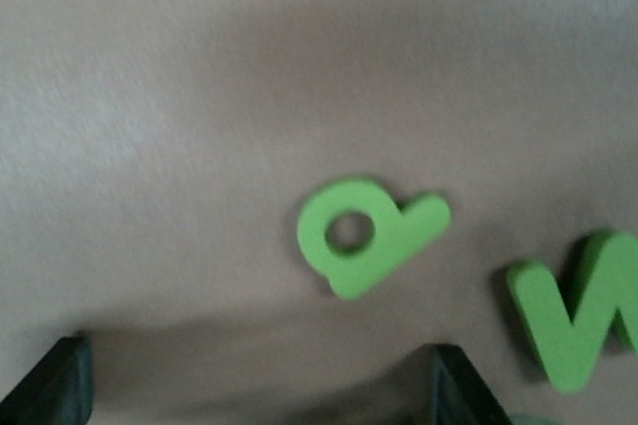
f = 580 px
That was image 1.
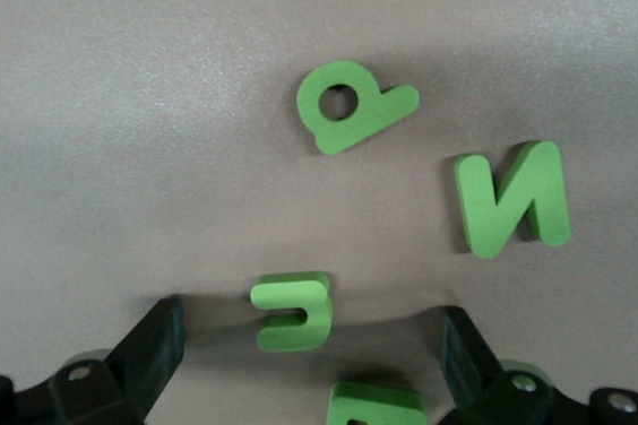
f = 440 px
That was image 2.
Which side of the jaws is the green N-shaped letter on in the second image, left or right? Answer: right
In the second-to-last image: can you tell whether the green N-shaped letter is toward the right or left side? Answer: right
